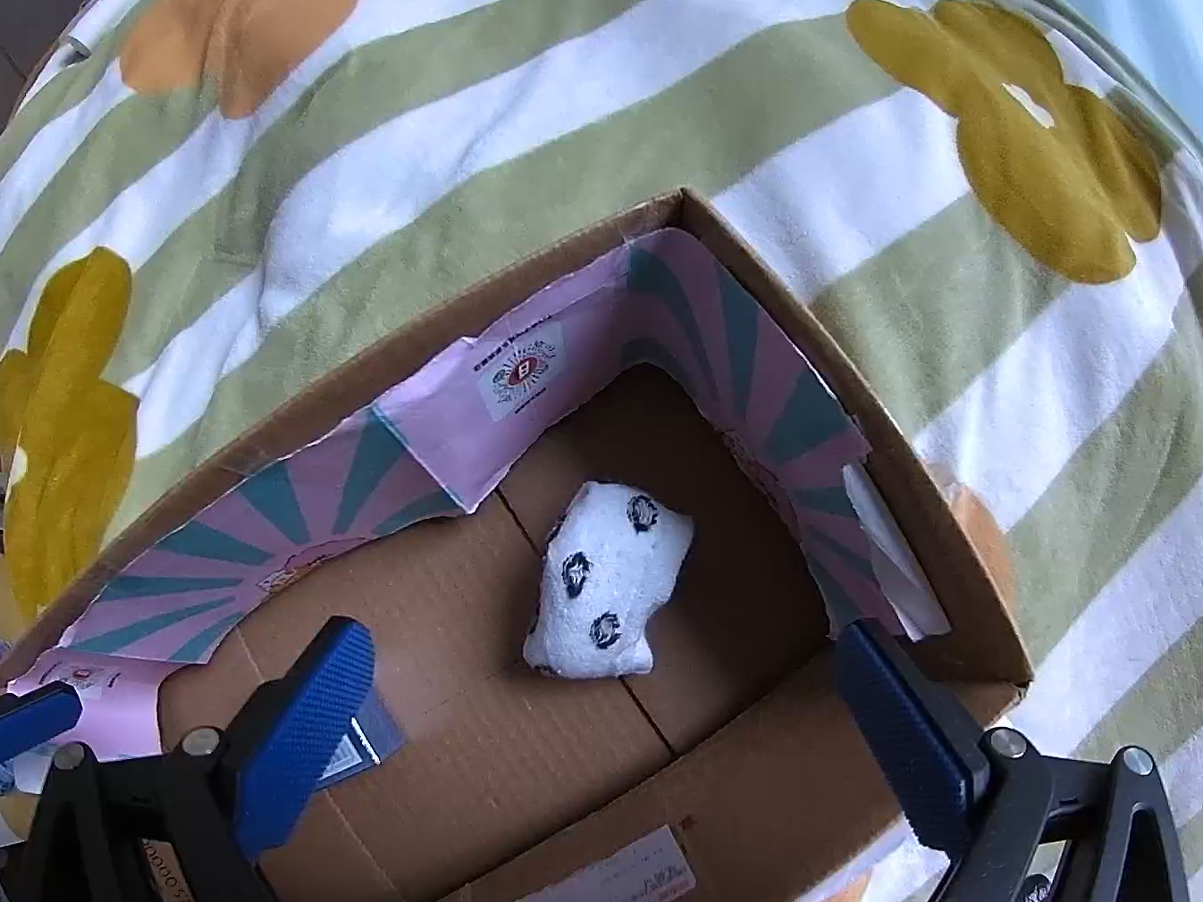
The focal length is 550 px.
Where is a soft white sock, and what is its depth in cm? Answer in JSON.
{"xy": [614, 580], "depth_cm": 17.2}
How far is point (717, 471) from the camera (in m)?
0.21
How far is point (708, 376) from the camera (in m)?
0.19
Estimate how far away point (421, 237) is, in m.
0.23
